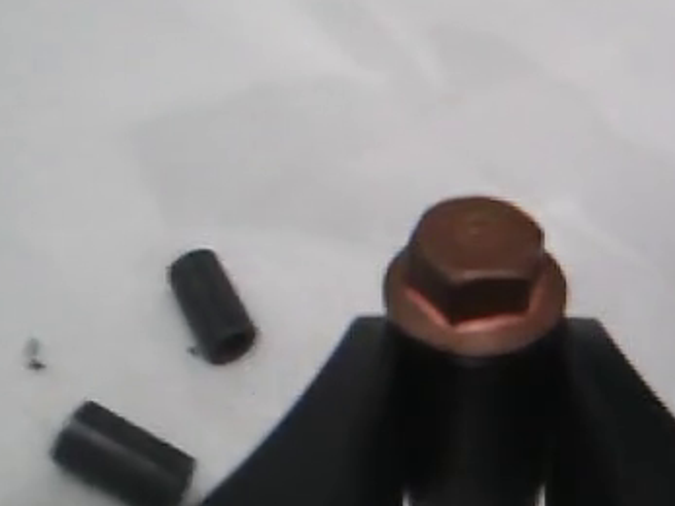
The width across the copper bolt near (473, 285) works out to 17mm.
The camera is separated from the copper bolt near (473, 285) by 98mm.
